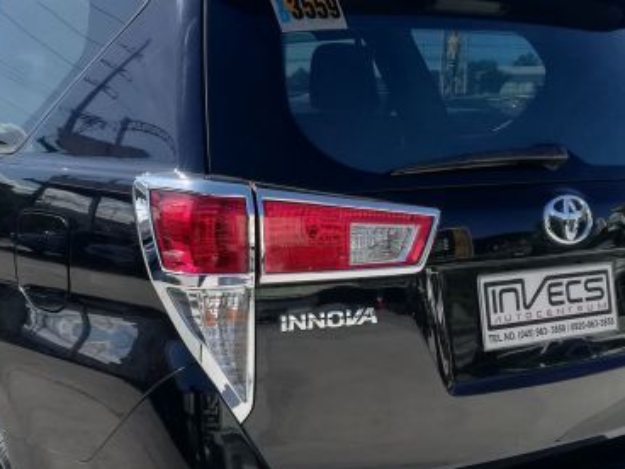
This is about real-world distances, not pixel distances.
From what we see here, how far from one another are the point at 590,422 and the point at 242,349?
3.20 ft

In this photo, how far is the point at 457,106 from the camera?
8.44 ft

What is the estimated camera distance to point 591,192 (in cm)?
262

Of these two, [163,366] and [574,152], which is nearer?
[163,366]

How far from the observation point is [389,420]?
226 cm

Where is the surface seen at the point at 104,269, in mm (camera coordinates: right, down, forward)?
(-428, 70, 2243)

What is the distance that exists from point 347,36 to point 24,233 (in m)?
0.86

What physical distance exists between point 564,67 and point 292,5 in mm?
791

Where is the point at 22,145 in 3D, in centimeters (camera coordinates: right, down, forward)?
(-72, -22, 271)

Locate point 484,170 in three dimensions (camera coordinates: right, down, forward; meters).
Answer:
(0.37, -0.14, 2.46)

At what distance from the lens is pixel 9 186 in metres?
2.63

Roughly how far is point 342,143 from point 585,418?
0.89 metres

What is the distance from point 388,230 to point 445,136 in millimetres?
340

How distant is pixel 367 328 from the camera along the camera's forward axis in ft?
7.26

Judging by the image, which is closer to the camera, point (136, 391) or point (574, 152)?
point (136, 391)

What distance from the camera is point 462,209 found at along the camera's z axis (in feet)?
7.77

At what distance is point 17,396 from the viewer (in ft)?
8.11

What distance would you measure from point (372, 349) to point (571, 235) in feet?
1.95

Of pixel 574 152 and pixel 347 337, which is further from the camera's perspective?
pixel 574 152

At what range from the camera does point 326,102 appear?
235cm

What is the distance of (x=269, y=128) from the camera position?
2234 mm
